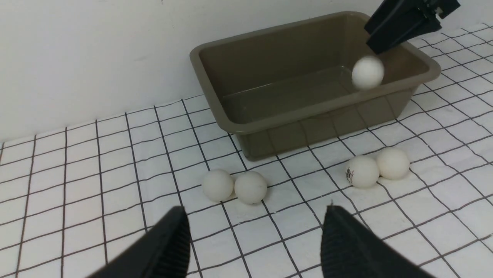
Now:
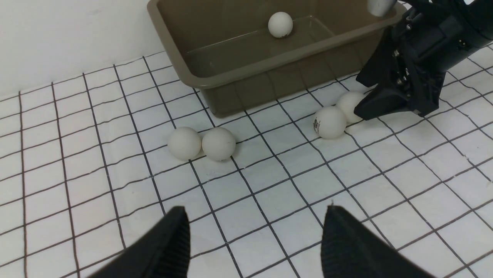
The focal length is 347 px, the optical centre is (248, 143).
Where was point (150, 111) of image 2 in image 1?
[185, 151]
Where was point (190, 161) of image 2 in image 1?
[222, 203]
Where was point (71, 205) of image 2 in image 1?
[107, 240]
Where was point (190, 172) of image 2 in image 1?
[221, 213]
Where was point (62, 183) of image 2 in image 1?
[100, 218]
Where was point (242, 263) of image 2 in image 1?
out of view
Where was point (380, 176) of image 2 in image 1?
[413, 229]
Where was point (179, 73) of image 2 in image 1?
[216, 116]
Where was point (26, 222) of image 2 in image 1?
[64, 254]
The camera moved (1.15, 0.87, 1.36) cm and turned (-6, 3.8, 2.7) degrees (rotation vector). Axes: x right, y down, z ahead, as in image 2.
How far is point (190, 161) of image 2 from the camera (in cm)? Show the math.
Same point in image 1: (222, 203)
Lens distortion: small
Corrected for the turn = (222, 203) rotated by (6, -3.8, -2.7) degrees = (201, 168)
Disparity in x = 201 - 190 = 11 px
Pixels from centre = 201 - 248 = -47 px
Depth = (focal length × move right - pixels from centre × move ahead) / disparity = (347 × 1.15 - (-47) × 1.36) / 11 = (399.05 - (-63.92)) / 11 = 462.97 / 11 = 42.1 cm
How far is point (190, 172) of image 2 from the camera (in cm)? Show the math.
Same point in image 1: (221, 213)
Lens distortion: small
Corrected for the turn = (221, 213) rotated by (6, -3.8, -2.7) degrees = (201, 178)
Disparity in x = 201 - 190 = 11 px
Pixels from centre = 201 - 248 = -47 px
Depth = (focal length × move right - pixels from centre × move ahead) / disparity = (347 × 1.15 - (-47) × 1.36) / 11 = (399.05 - (-63.92)) / 11 = 462.97 / 11 = 42.1 cm
